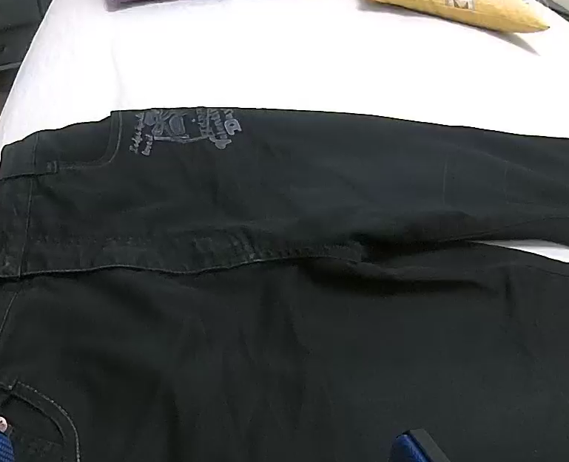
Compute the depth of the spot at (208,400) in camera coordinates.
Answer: 24.9 centimeters
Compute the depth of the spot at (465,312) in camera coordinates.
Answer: 32.4 centimeters
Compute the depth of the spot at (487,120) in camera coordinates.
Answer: 55.8 centimeters
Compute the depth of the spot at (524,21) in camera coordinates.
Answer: 81.1 centimeters
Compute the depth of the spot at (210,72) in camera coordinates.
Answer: 53.7 centimeters
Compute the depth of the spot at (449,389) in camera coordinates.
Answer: 28.0 centimeters
